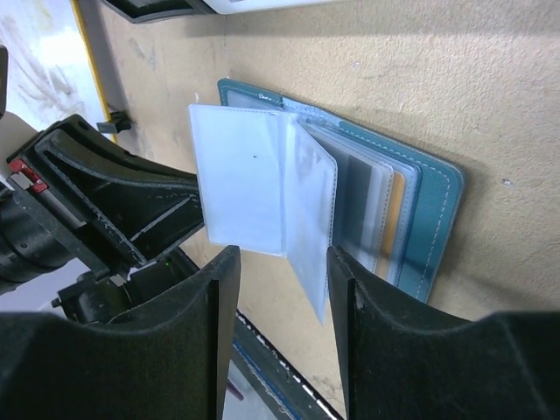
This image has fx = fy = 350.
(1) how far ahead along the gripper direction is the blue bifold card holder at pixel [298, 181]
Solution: 0.045 m ahead.
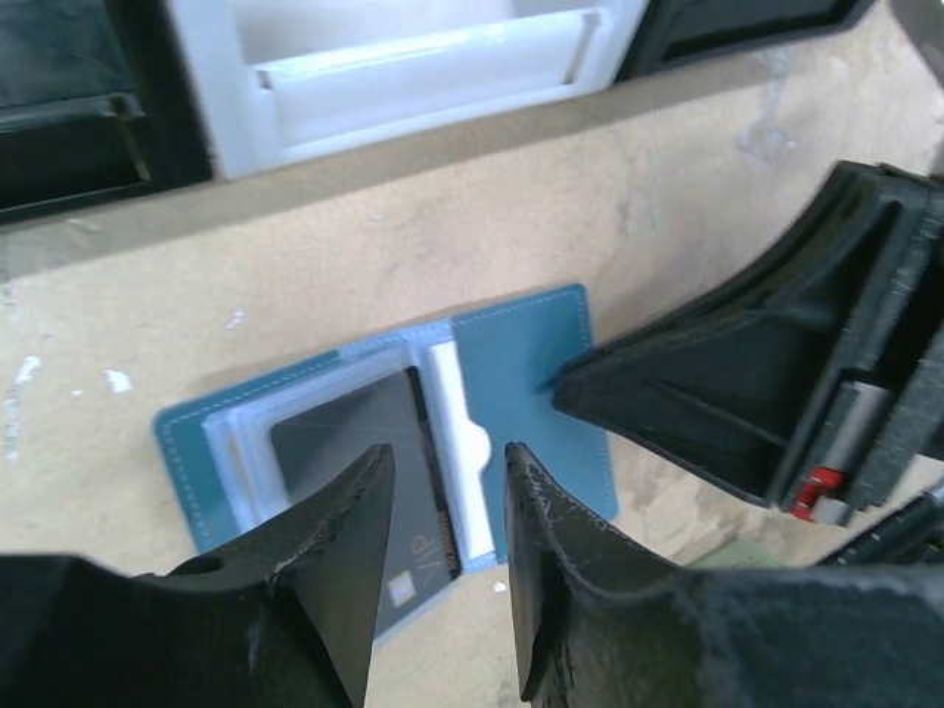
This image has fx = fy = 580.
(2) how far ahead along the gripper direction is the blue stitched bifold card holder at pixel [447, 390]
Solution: 0.051 m ahead.
